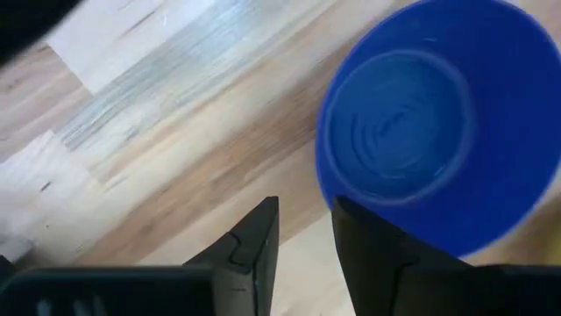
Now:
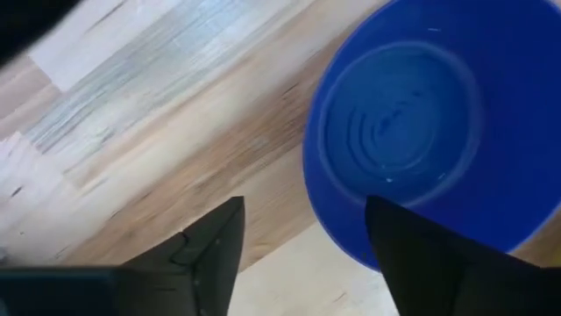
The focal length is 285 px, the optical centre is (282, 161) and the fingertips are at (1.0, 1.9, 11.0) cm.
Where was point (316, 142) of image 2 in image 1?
[324, 140]
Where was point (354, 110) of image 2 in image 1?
[358, 111]
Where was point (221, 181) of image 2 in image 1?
[236, 177]
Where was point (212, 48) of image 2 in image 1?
[231, 54]
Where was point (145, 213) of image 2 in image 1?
[164, 208]
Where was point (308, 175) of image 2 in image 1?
[319, 169]
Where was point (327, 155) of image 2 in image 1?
[333, 153]
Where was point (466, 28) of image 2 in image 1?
[459, 38]
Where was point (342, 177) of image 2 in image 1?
[347, 174]
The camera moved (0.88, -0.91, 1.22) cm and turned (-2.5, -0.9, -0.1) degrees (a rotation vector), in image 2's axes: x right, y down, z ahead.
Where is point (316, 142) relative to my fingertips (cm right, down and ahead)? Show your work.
Match in image 1: (324, 140)
Lens distortion: small
Without the rotation = (324, 140) rotated by (2.5, 0.9, 0.1) degrees = (329, 127)
Disparity in y = 127 − 142 = -15 px
Pixels from centre = 127 − 161 = -34 px
Depth = (focal length × move down − pixels from centre × move ahead) ÷ disparity = (285 × (-0.91) − (-34) × 1.22) ÷ (-15) = (-259.35 − (-41.48)) ÷ (-15) = -217.87 ÷ (-15) = 14.5 cm
Right of the camera = (x − centre x) × depth ÷ focal length = (316 − 282) × 14.5 ÷ 285 = 1.7 cm
Down from the camera = (y − centre y) × depth ÷ focal length = (142 − 161) × 14.5 ÷ 285 = -1.0 cm
From the fingertips = (right, down, depth) − fingertips = (1.7, -1.0, 14.5) − (1.0, 1.9, 11.0) = (0.7, -2.9, 3.5) cm
Would the fingertips close on that exact spot? no
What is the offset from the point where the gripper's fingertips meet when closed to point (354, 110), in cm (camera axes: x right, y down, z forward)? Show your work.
Match in image 1: (358, 111)
Lens distortion: small
Without the rotation = (358, 111) rotated by (2.5, 0.9, 0.1) degrees = (364, 98)
Disparity in y = 98 − 110 = -12 px
Pixels from centre = 98 − 161 = -63 px
Depth = (focal length × move down − pixels from centre × move ahead) ÷ disparity = (285 × (-0.91) − (-63) × 1.22) ÷ (-12) = (-259.35 − (-76.86)) ÷ (-12) = -182.49 ÷ (-12) = 15.2 cm
Right of the camera = (x − centre x) × depth ÷ focal length = (354 − 282) × 15.2 ÷ 285 = 3.8 cm
Down from the camera = (y − centre y) × depth ÷ focal length = (110 − 161) × 15.2 ÷ 285 = -2.7 cm
From the fingertips = (right, down, depth) − fingertips = (3.8, -2.7, 15.2) − (1.0, 1.9, 11.0) = (2.8, -4.6, 4.2) cm
Would the fingertips close on that exact spot? no
